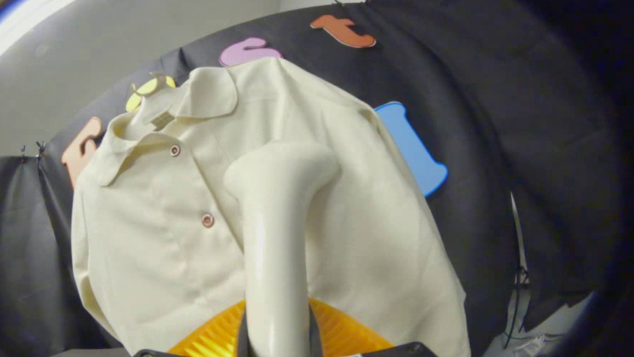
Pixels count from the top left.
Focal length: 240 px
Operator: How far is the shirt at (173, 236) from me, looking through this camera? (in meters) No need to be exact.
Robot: Close to 0.20 meters.
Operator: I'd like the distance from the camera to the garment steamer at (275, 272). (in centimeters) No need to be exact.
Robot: About 11 centimeters.
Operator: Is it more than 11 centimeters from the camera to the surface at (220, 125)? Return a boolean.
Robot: True
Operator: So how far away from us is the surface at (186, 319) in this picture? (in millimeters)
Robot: Roughly 165 millimeters.
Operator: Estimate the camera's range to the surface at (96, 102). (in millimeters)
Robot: The depth is 581 millimeters.
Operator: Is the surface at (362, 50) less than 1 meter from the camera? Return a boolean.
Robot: True
